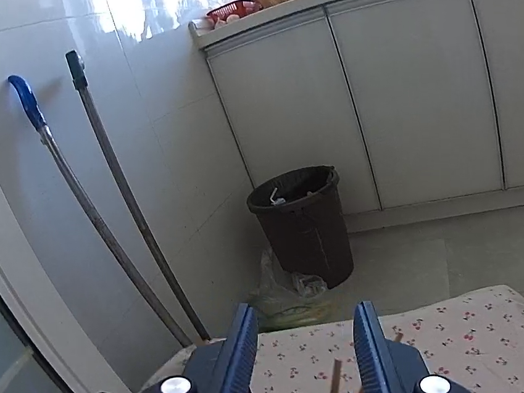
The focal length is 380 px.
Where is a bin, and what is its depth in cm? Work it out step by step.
Pixel: (305, 232)
Edges: (266, 236), (344, 223)
Size in the image = sqrt((344 - 266)^2 + (236 - 223)^2) = 79 px
Physical size: about 21.5 cm
Depth = focal length * physical size / size in the image = 380 * 21.5 / 79 = 103.4 cm
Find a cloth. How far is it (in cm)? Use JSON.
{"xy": [515, 354], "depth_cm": 38.2}
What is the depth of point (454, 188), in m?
1.114
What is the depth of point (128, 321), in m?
0.674
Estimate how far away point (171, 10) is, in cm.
93.6
